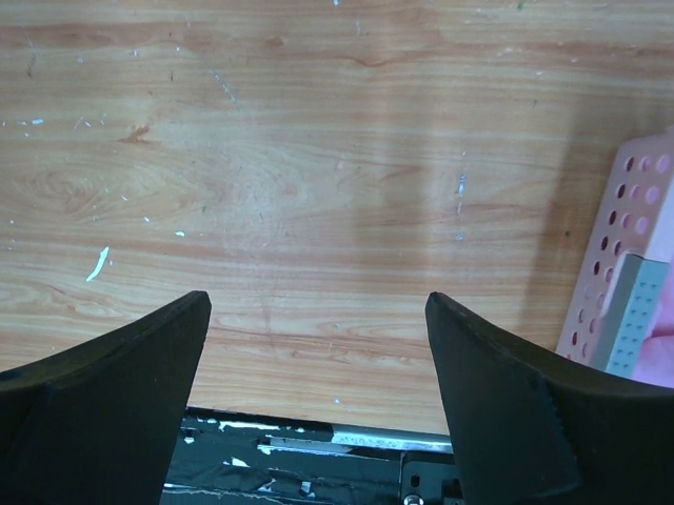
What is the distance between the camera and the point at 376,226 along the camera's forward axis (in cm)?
26.7

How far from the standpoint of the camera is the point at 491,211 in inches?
10.04

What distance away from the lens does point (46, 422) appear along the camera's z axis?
66 mm

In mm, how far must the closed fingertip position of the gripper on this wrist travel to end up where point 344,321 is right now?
139

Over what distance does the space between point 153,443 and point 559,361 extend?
0.330ft

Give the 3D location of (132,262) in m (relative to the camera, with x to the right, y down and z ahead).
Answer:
(-0.147, 0.009, 0.296)

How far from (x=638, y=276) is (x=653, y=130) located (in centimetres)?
11.3

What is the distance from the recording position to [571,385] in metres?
0.07

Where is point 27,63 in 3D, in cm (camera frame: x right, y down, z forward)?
(-20.6, -12.6, 27.3)

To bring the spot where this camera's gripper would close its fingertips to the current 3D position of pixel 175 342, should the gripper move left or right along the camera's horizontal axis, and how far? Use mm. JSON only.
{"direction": "left", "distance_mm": 40}

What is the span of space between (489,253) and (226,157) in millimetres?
181

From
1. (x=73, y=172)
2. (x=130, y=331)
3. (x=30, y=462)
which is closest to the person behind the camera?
(x=30, y=462)

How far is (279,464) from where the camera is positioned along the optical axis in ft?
1.04

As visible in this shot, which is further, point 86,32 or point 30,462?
point 86,32

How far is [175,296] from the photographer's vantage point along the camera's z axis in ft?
0.97

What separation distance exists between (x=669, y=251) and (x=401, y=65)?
16.6 cm

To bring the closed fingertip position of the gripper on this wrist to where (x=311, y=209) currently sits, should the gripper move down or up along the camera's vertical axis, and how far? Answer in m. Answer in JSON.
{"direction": "up", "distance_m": 0.046}

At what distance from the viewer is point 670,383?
0.649 ft

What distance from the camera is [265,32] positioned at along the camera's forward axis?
0.25 metres

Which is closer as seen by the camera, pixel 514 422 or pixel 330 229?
pixel 514 422

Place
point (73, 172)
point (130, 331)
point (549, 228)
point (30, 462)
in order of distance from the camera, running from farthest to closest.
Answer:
point (73, 172) → point (549, 228) → point (130, 331) → point (30, 462)

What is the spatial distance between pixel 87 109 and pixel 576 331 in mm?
345

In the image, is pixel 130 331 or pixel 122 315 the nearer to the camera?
pixel 130 331

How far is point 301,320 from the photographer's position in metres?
0.29

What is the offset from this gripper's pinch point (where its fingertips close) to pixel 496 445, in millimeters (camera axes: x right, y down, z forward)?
(42, 23, -61)

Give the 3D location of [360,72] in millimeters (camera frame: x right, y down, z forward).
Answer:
(16, -108, 247)

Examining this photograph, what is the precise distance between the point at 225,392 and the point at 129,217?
5.82 inches
